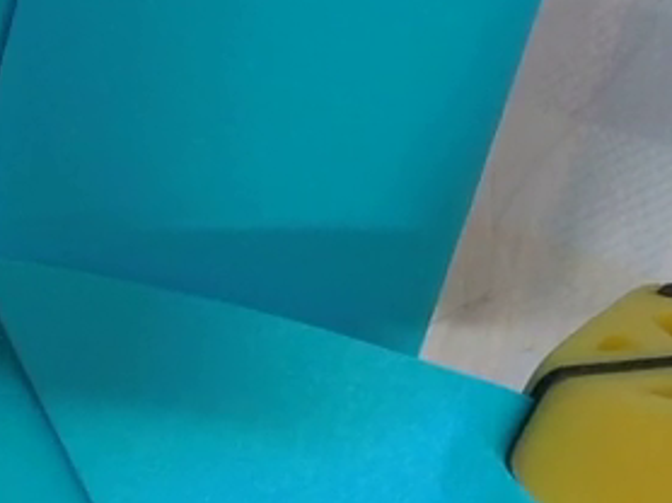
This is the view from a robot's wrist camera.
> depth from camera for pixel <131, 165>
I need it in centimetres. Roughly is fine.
It's roughly 9 cm from the lens.
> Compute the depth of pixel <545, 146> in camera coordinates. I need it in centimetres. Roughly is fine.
About 18 cm from the camera.
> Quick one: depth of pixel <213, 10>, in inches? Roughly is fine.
It's about 4 in away.
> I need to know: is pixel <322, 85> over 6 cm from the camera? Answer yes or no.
yes
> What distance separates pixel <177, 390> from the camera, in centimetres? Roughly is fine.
Its depth is about 10 cm.
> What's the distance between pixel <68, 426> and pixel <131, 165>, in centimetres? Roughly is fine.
approx 3 cm
